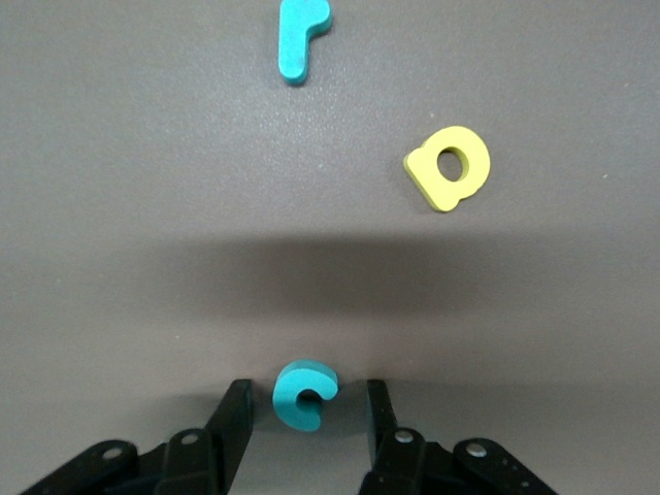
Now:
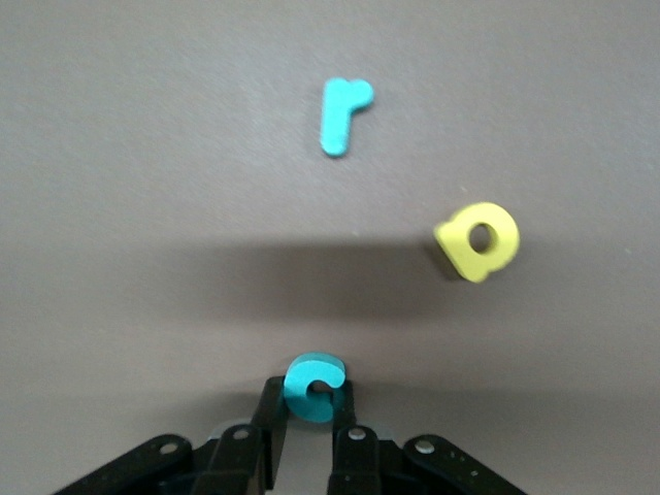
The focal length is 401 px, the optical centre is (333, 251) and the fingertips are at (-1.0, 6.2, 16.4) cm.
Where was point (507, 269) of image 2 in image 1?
[479, 194]
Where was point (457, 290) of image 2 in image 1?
[429, 223]
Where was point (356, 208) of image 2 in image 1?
[320, 140]
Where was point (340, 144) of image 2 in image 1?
[299, 67]
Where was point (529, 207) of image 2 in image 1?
[500, 131]
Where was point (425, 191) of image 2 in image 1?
[391, 118]
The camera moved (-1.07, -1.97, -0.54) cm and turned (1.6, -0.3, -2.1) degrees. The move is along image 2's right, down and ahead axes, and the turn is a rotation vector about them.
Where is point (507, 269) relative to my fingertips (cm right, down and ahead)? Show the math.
Match in image 1: (479, 194)
Lens distortion: small
With the camera's turn undone = (479, 194) rotated by (-1.6, 0.3, 2.1) degrees = (483, 211)
Shift in y = 211 - 269 = -58 px
Pixels from centre = 211 - 251 = -40 px
Depth = (focal length × move down - pixels from centre × move ahead) / shift = (401 × (-1.97) - (-40) × (-0.54)) / (-58) = (-789.97 - 21.6) / (-58) = -811.57 / (-58) = 14.0 cm
Right of the camera = (x - centre x) × depth / focal length = (507 - 333) × 14.0 / 401 = 6.1 cm
Down from the camera = (y - centre y) × depth / focal length = (269 - 251) × 14.0 / 401 = 0.6 cm
Offset = (right, down, depth) - fingertips = (6.1, 0.6, 14.0) - (-1.0, 6.2, 16.4) = (7.1, -5.6, -2.4) cm
Between the fingers? no
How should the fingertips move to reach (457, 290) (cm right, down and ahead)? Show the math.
Match in image 1: (429, 223)
Lens distortion: small
With the camera's turn undone = (429, 223) rotated by (-1.6, 0.3, 2.1) degrees = (432, 238)
Shift in y = 238 - 290 = -52 px
Pixels from centre = 238 - 251 = -13 px
Depth = (focal length × move down - pixels from centre × move ahead) / shift = (401 × (-1.97) - (-13) × (-0.54)) / (-52) = (-789.97 - 7.02) / (-52) = -796.99 / (-52) = 15.3 cm
Right of the camera = (x - centre x) × depth / focal length = (457 - 333) × 15.3 / 401 = 4.7 cm
Down from the camera = (y - centre y) × depth / focal length = (290 - 251) × 15.3 / 401 = 1.5 cm
Offset = (right, down, depth) - fingertips = (4.7, 1.5, 15.3) - (-1.0, 6.2, 16.4) = (5.7, -4.7, -1.1) cm
Between the fingers? no
